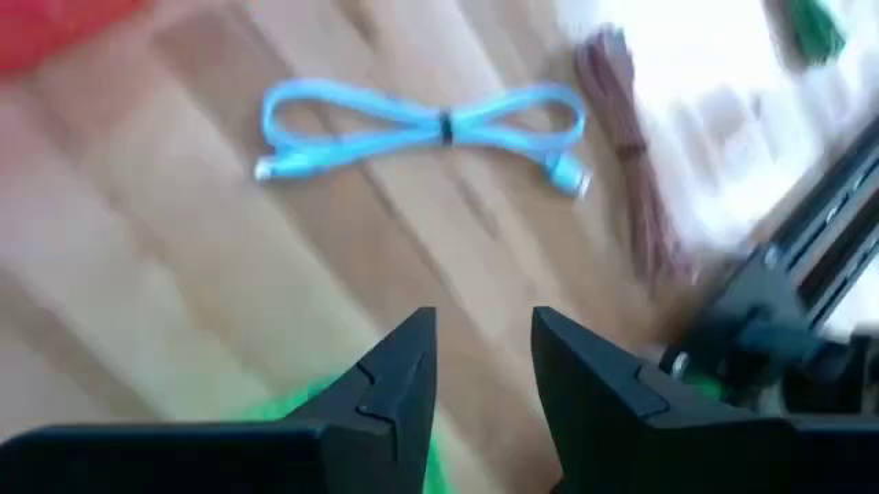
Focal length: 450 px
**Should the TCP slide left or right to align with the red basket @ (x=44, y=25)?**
left

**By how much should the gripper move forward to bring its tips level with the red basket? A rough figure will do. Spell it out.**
eighty-five millimetres

